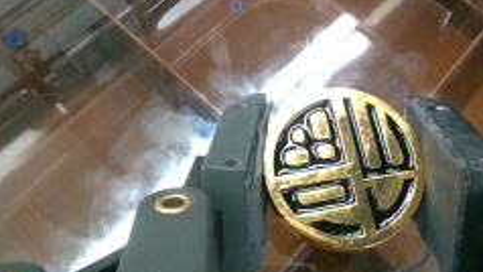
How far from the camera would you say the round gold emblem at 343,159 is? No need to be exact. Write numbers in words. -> Nine centimetres
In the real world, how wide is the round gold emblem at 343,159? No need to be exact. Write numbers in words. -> Three centimetres
